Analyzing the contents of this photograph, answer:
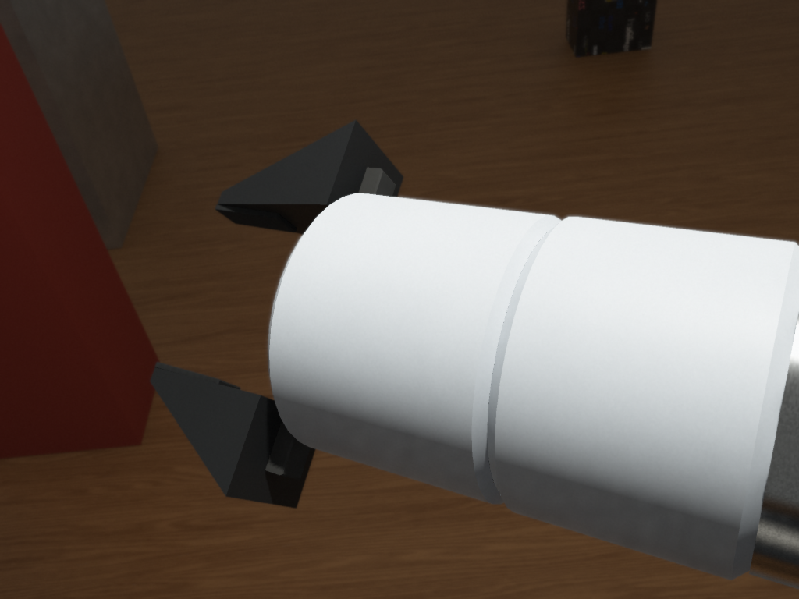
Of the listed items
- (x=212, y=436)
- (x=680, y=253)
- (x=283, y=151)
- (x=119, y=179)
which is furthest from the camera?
(x=283, y=151)

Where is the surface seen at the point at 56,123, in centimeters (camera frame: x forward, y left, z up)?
(179.2, 81.6, 41.8)

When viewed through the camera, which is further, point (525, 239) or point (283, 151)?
point (283, 151)

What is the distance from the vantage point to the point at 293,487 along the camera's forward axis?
0.221m

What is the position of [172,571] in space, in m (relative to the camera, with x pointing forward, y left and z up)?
(1.332, 0.401, -0.481)

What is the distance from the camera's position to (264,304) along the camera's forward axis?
182.6cm

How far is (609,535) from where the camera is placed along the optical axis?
0.533 feet

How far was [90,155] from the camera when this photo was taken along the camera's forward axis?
6.272ft

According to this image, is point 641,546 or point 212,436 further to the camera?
point 212,436

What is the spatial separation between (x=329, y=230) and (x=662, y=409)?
90mm

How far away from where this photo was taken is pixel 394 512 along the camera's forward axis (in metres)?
1.372

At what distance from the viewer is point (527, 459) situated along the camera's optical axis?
0.158 meters

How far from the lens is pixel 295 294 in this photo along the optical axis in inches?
7.18

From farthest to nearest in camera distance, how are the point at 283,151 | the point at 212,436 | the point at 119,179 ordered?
the point at 283,151 > the point at 119,179 > the point at 212,436

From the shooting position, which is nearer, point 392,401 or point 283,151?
point 392,401

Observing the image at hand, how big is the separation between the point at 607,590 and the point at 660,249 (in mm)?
1208

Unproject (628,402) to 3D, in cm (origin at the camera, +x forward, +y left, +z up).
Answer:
(14.4, -4.4, -2.0)

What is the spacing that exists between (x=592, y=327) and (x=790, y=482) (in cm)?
4.4

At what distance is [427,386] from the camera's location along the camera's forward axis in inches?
6.50

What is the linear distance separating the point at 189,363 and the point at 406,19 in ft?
6.109

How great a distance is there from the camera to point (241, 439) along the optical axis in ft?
0.649

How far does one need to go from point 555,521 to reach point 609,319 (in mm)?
51

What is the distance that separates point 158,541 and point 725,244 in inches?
55.05
